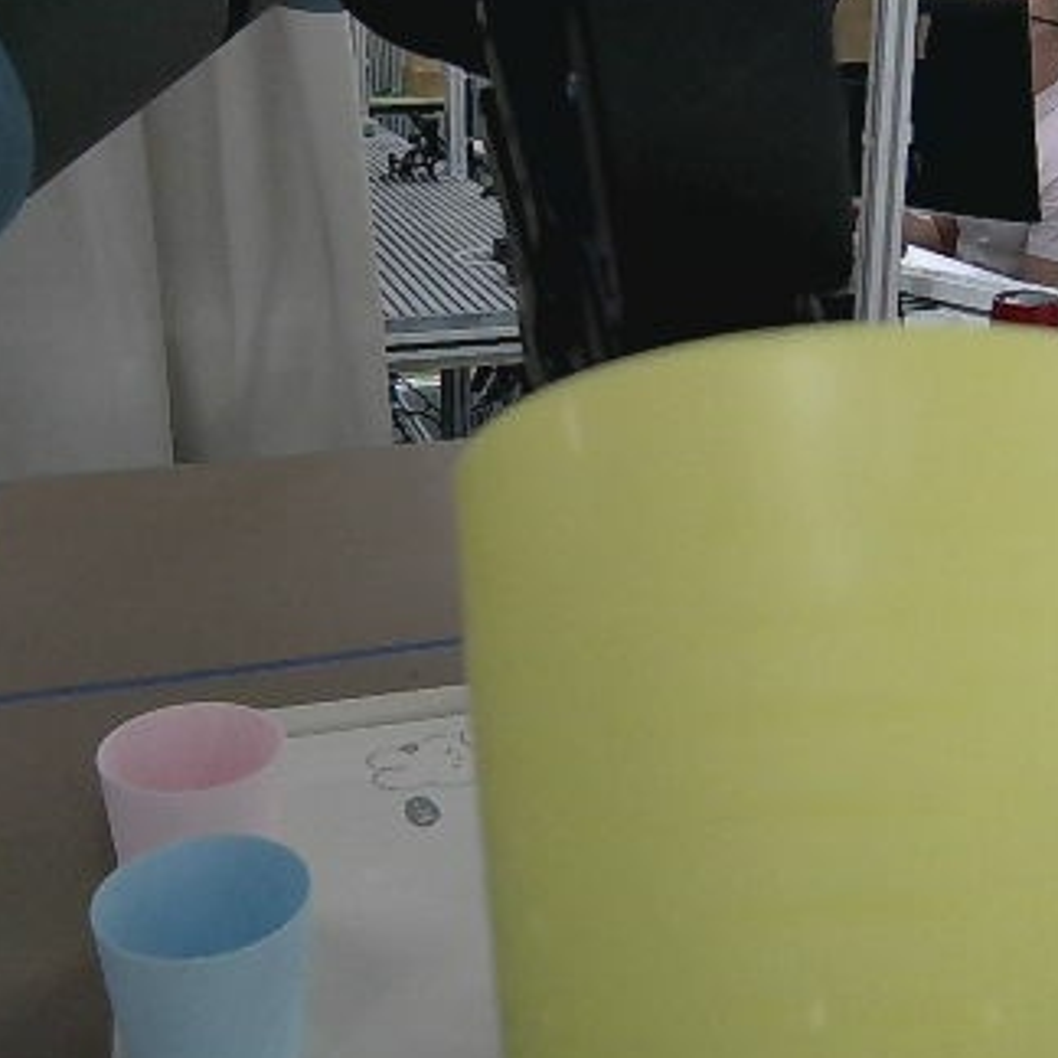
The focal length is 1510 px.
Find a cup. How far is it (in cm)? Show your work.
Pixel: (204, 919)
Edge pixels: (106, 981), (305, 981)
Size in pixels = 305 - 106 = 199 px
Real size ≈ 6.8 cm
Depth = focal length · real size / size in pixels = 1510 · 6.8 / 199 = 51.6 cm
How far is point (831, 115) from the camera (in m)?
0.19
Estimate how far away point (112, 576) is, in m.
1.03
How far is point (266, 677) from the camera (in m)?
0.89
